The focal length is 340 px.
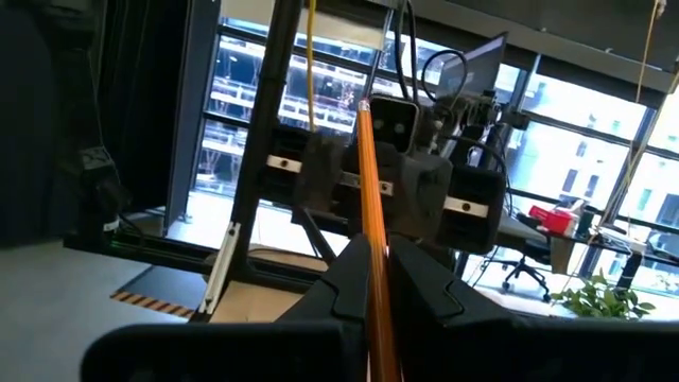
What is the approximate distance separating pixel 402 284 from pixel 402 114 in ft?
0.69

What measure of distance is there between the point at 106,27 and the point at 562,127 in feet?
13.00

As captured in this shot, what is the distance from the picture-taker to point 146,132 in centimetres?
244.1

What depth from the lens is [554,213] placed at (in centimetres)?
235.7

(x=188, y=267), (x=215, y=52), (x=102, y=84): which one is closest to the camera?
(x=188, y=267)

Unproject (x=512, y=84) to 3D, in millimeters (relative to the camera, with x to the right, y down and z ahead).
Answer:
(1698, -1097, 3512)

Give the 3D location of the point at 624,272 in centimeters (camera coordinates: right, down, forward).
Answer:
(229.3, 66.7, 282.6)

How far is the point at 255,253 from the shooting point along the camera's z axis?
0.72 metres

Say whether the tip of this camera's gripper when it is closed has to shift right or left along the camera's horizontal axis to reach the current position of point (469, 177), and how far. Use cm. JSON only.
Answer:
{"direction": "right", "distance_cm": 7.4}

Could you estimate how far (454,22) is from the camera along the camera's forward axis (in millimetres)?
3172

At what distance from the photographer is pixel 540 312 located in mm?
772

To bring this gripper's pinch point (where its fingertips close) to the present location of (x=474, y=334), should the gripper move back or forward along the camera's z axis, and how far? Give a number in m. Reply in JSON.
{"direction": "back", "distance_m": 0.063}

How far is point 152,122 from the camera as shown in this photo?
8.053 ft

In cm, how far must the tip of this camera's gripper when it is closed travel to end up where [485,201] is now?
14.8

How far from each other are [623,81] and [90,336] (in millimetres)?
4693

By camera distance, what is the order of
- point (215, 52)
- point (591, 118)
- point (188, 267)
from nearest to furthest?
point (188, 267) → point (215, 52) → point (591, 118)

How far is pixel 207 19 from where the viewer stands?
266.2cm

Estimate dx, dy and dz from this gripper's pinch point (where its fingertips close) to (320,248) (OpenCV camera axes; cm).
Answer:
(-5.7, 8.3, 50.3)

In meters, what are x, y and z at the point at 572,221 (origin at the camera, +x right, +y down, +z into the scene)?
(1.552, 0.205, 2.360)

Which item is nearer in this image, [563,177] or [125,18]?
[125,18]

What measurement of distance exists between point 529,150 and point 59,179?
395.5cm

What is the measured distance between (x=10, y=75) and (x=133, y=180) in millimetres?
925

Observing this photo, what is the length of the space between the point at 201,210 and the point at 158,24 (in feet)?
5.01

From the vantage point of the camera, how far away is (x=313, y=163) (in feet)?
0.81

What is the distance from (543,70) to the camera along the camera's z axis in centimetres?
344.4

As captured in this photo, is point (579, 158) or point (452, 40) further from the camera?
point (579, 158)

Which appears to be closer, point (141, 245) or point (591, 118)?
point (141, 245)
